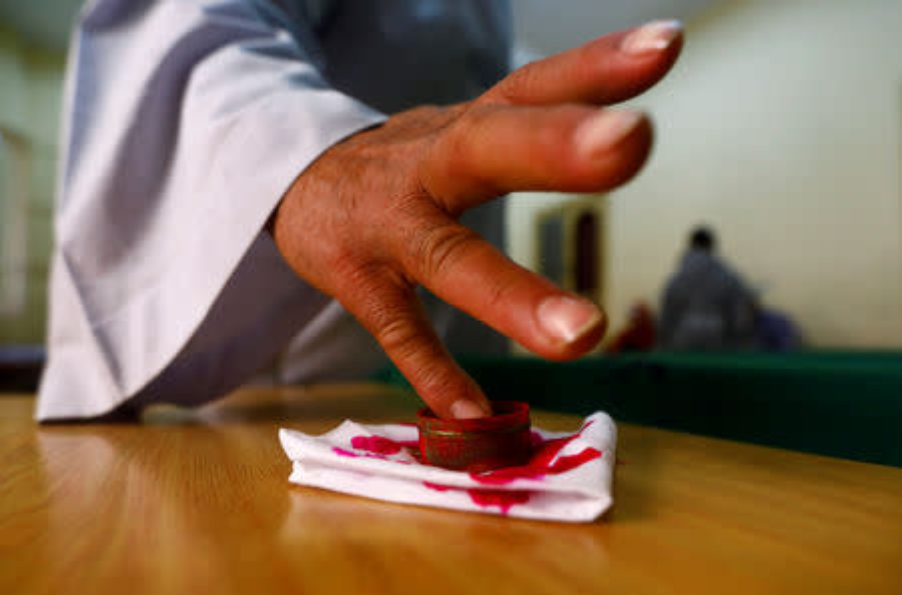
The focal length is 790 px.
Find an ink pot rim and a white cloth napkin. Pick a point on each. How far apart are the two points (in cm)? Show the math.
Ink pot rim: at (478, 437), depth ~ 27.6 cm
White cloth napkin: at (496, 493), depth ~ 25.3 cm
Offset in the image plane ~ 1.5 cm
Depth offset = 27.6 - 25.3 = 2.3 cm
Straight-line distance = sqrt(offset in the image plane**2 + depth offset**2) = sqrt(1.5**2 + 2.3**2) = 2.7 cm
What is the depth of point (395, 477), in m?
0.268
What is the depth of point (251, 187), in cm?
38.7
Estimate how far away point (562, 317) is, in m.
0.238
